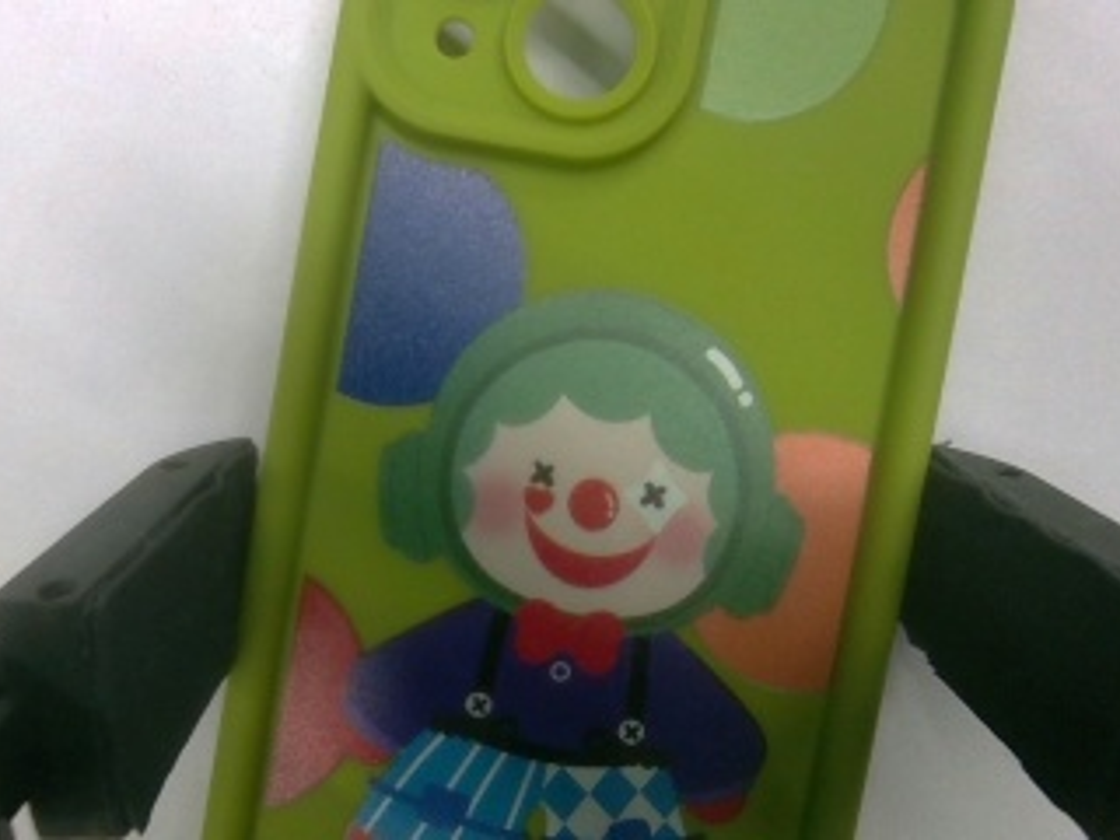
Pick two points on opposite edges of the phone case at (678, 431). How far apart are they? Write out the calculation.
Physical span ≈ 6.8 cm
Edge pixels: (284, 364), (922, 473)
Span in the image = sqrt((922 - 284)^2 + (473 - 364)^2) = 647 px
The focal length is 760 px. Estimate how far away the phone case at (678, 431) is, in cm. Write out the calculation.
Distance = focal length * physical span / span in the image = 760 * 6.8 / 647 = 8.0 cm
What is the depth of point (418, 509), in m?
0.08
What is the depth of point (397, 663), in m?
0.08
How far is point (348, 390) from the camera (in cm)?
8.2
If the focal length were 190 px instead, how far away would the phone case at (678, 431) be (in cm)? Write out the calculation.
Distance = focal length * physical span / span in the image = 190 * 6.8 / 647 = 2.0 cm
